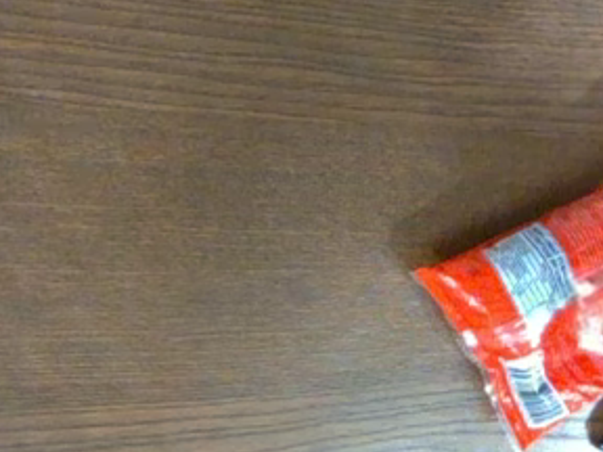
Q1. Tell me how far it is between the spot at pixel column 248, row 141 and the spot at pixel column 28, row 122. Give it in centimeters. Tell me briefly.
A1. roughly 9.8cm

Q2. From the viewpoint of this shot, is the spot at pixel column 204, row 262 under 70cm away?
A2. Yes.

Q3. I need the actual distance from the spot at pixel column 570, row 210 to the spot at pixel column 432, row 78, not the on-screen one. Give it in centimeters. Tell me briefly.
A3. Estimated: 9.1cm.

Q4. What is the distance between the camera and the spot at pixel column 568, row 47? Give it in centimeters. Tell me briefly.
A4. I'd say 34.4cm.

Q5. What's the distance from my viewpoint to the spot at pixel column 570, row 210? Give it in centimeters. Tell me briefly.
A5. 32.0cm.

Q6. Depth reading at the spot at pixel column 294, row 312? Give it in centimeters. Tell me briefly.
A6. About 33.1cm.

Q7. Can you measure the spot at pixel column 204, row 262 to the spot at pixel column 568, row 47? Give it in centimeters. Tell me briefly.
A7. 21.1cm

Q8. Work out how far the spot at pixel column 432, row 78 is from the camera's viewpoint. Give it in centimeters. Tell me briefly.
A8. Looks like 33.2cm.

